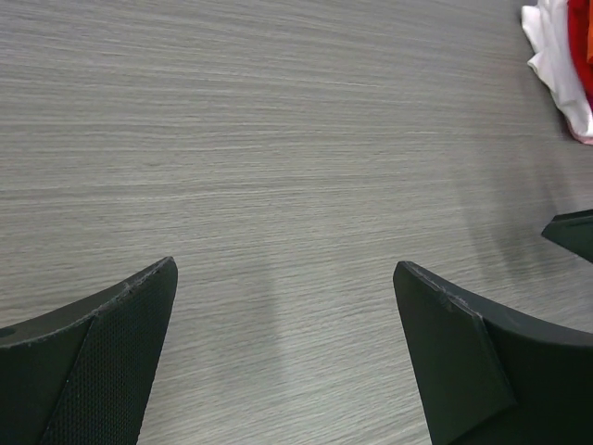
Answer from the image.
sensor-to-pixel <434, 110> distance (cm): 38.7
sensor-to-pixel <485, 98> distance (cm): 42.9
sensor-to-pixel <6, 174> distance (cm): 21.8
